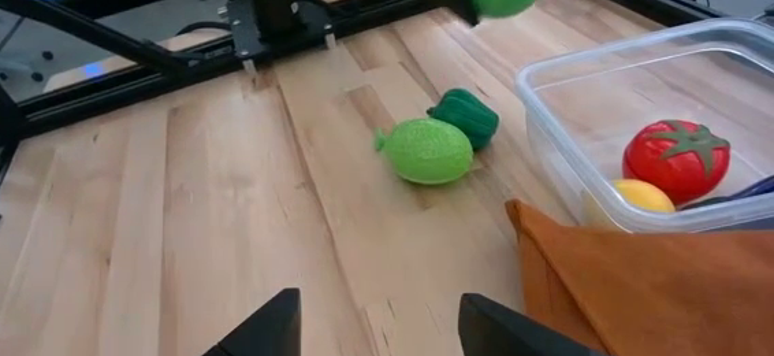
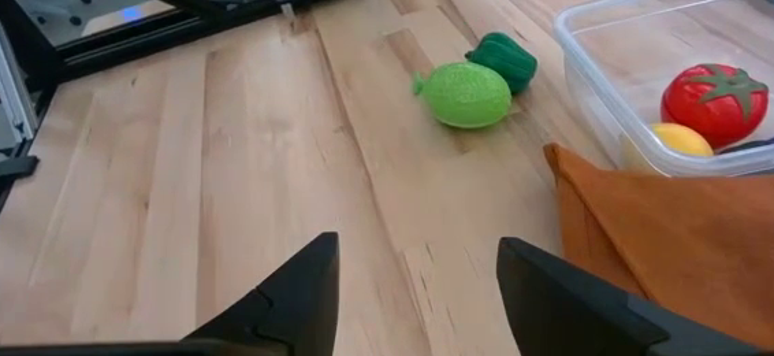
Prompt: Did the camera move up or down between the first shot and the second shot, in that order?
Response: Down.

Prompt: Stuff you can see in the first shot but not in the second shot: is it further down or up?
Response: Up.

